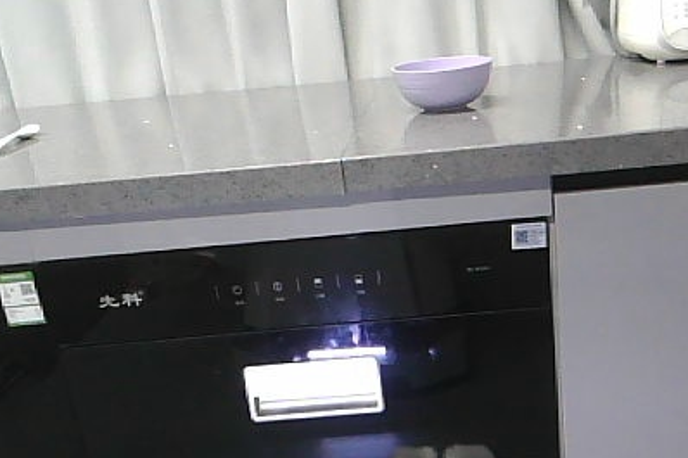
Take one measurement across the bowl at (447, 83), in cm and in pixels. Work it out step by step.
True size ≈ 11.4 cm
Edge pixels: (399, 87), (487, 80)
Apparent size = √((487 - 399)² + (87 - 80)²) = 88 px
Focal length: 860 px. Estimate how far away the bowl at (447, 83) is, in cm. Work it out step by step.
Depth = focal length × true size / apparent size = 860 × 11.4 / 88 = 111.4 cm
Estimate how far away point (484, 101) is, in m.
1.175
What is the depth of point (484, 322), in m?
1.018
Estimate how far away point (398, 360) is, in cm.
103.7
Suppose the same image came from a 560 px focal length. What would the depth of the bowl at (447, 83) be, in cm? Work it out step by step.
Depth = focal length × true size / apparent size = 560 × 11.4 / 88 = 72.5 cm
